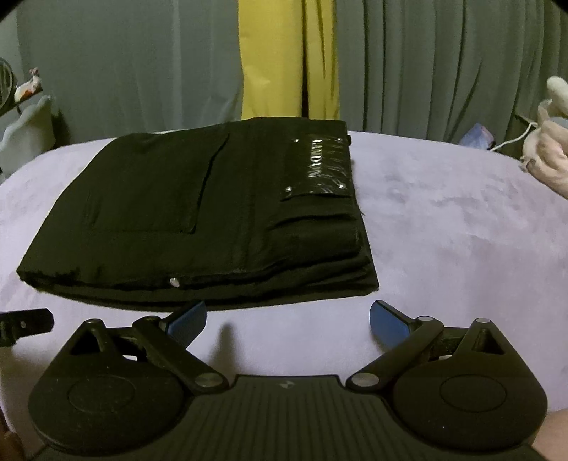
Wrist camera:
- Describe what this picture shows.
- A dark folded garment lies on a pale lilac sheet in front of grey and yellow curtains, with a black two-fingered gripper in the foreground.
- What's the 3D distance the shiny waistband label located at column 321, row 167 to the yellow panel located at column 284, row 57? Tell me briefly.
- Straight line: 81.4 centimeters.
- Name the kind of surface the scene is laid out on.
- a pale, sheet-covered surface
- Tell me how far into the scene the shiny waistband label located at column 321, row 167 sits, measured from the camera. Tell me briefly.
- Close to 21.3 centimeters.
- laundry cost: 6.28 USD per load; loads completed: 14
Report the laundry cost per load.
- 6.28 USD
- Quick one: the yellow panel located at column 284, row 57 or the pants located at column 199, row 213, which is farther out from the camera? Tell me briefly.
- The yellow panel, by depth.
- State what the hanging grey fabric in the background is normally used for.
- covering a window or screening off a space
